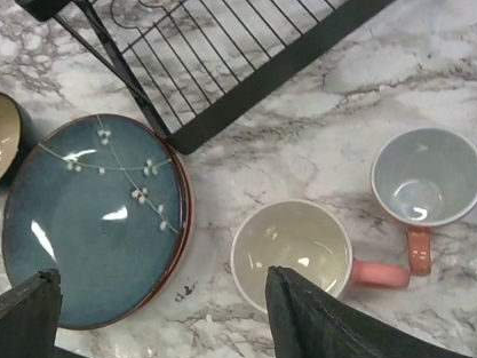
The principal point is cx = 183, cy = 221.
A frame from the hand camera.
Tell me the x, y, z offset in centimeters from the gripper's fingertips to the mug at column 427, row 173, along camera axes x right, y down, z forward.
Answer:
(19.4, -5.7, 19.5)
